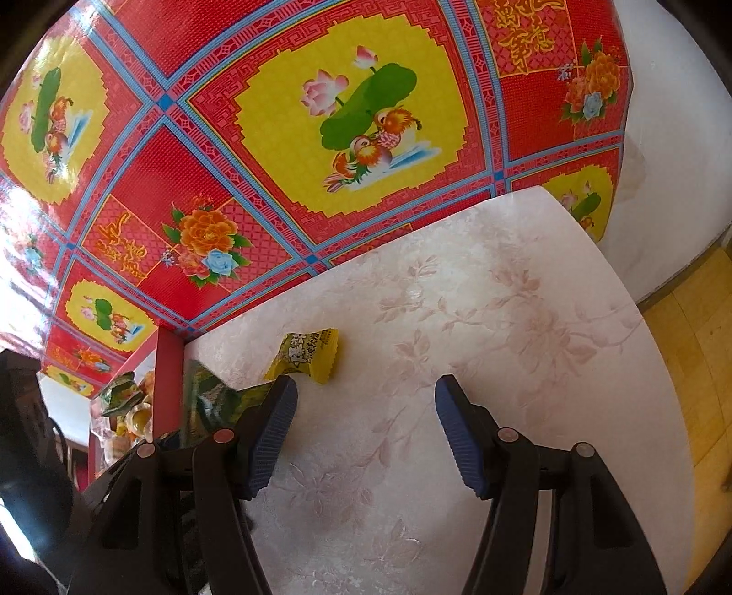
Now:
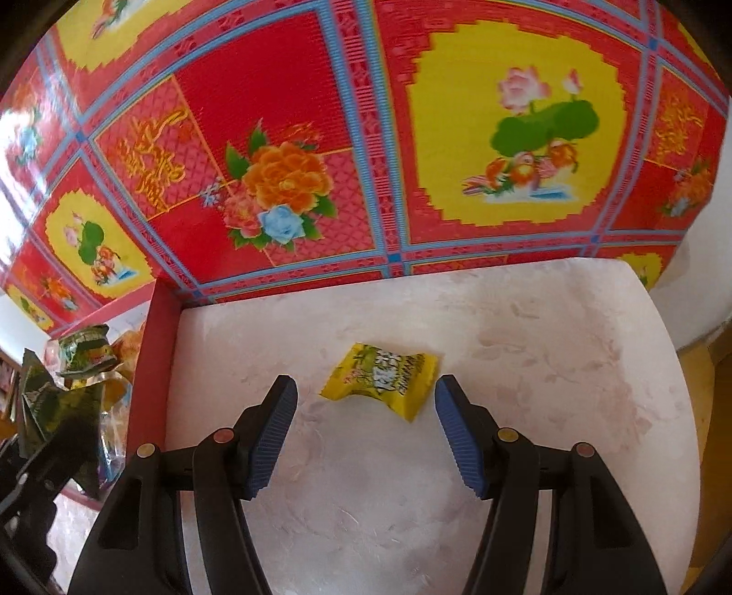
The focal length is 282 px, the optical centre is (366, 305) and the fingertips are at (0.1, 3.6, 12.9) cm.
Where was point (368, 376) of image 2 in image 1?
[285, 355]
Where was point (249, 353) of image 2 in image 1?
[228, 363]
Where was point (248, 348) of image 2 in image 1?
[227, 359]
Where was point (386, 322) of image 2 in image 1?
[310, 312]
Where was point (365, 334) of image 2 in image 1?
[295, 325]
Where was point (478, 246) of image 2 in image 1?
[374, 225]
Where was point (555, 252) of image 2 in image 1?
[460, 204]
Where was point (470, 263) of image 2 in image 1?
[377, 242]
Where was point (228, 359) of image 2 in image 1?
[215, 371]
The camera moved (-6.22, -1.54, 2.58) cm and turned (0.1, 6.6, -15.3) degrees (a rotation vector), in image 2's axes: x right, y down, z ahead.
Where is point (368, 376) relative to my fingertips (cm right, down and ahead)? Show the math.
Match in image 1: (285, 355)
Lens distortion: small
Corrected for the turn = (285, 355) rotated by (-0.1, -6.6, 15.3) degrees = (238, 329)
Disparity in x = 238 - 368 = -130 px
Pixels from centre = 238 - 366 = -128 px
Depth = (focal length * move right - pixels from centre * move ahead) / disparity = (282 * (-6.22) - (-128) * 2.58) / (-130) = (-1754.04 - (-330.24)) / (-130) = -1423.8 / (-130) = 11.0 cm
Right of the camera = (x - centre x) * depth / focal length = (368 - 366) * 11.0 / 282 = 0.1 cm
Down from the camera = (y - centre y) * depth / focal length = (376 - 305) * 11.0 / 282 = 2.8 cm
From the fingertips = (right, down, depth) - fingertips = (0.1, 2.8, 11.0) - (0.1, 3.6, 12.9) = (0.0, -0.8, -1.9) cm
Between the fingers? maybe
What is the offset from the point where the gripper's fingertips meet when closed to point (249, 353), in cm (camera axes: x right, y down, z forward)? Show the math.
Match in image 1: (228, 363)
Lens distortion: too large to triangulate
Estimated depth ~ 14.2 cm
Right of the camera ~ -6.3 cm
Down from the camera ~ 2.6 cm
From the fingertips = (right, down, depth) - fingertips = (-6.3, 2.6, 14.2) - (0.1, 3.6, 12.9) = (-6.4, -1.0, 1.3) cm
Between the fingers? no
